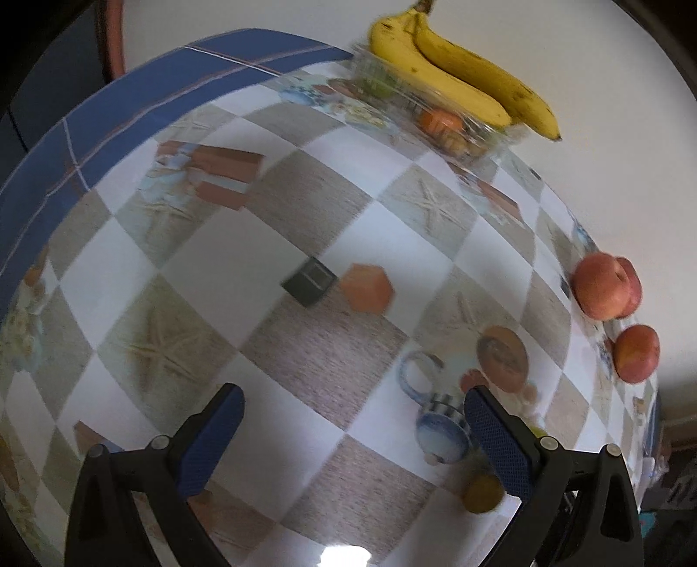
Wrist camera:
distance the point at (363, 285) to the point at (123, 288) (metres) ... 0.140
measured depth of the point at (363, 285) (metres) ... 0.146
the point at (534, 403) distance to camera (metres) ... 0.154
depth at the point at (259, 229) (metres) ... 0.139
the point at (437, 326) depth value (metres) ... 0.151
the point at (345, 118) vs the point at (123, 288) depth delta (metres) ... 0.084
the point at (148, 396) distance from viewpoint (metres) ... 0.099
